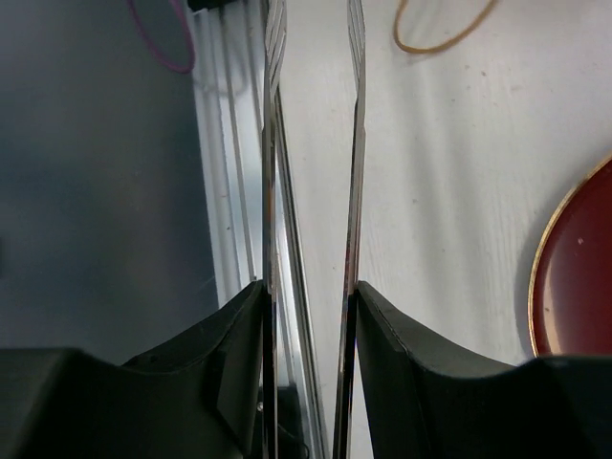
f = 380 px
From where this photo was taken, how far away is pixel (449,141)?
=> 33.0 centimetres or so.
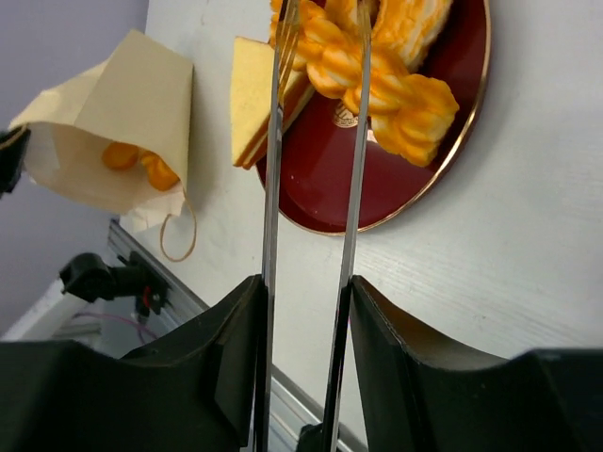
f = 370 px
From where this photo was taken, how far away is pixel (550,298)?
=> 25.8 centimetres or so.
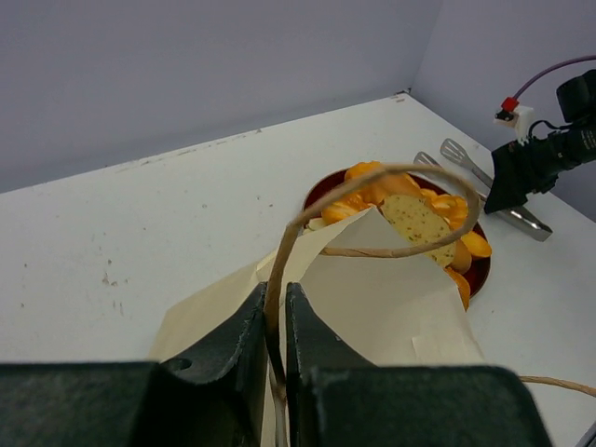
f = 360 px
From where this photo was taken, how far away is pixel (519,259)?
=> 59.7 centimetres or so.
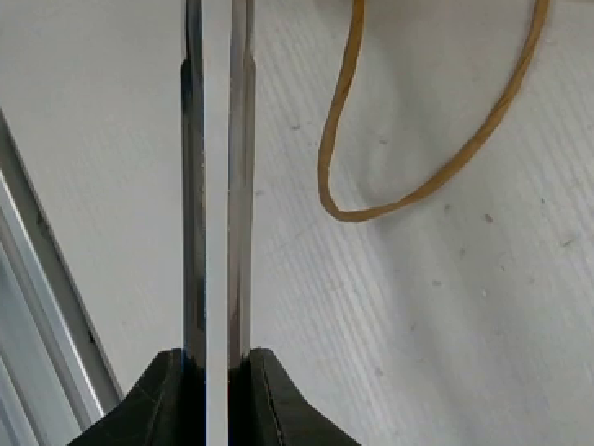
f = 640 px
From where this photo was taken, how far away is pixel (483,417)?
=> 26.2 centimetres or so.
